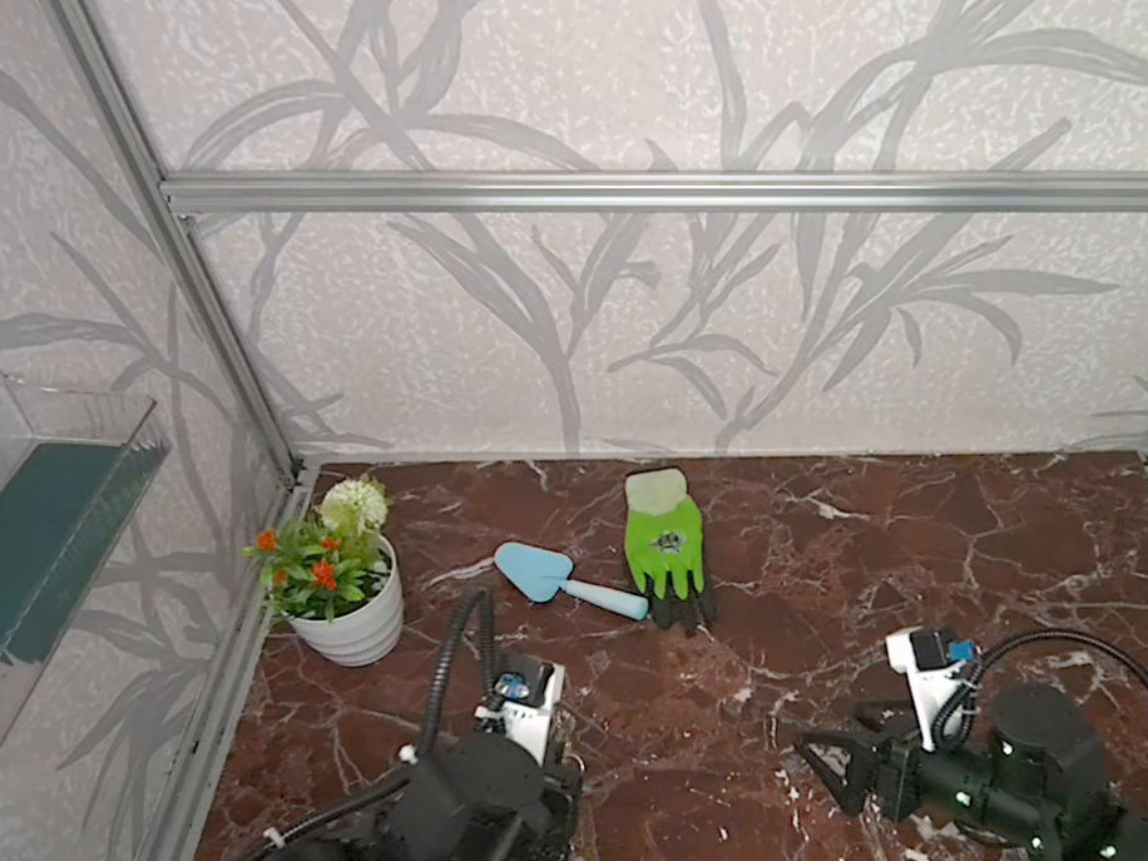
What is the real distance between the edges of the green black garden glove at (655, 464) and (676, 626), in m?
0.241
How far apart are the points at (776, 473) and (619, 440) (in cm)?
21.7
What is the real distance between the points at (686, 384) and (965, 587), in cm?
43.0
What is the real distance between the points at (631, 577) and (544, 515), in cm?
16.0
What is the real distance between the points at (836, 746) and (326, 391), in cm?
83.4
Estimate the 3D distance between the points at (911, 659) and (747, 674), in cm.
33.3
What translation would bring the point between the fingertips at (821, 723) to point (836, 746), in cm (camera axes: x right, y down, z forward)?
-0.2, -0.1, -9.1
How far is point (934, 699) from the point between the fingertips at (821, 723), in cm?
11.0
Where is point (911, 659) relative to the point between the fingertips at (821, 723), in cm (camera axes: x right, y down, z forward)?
5.9, -6.4, -7.2
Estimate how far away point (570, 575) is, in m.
1.105
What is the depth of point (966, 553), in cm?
113.4
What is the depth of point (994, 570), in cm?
111.8
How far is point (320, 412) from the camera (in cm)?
120.9
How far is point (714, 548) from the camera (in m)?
1.137
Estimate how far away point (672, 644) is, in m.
1.050
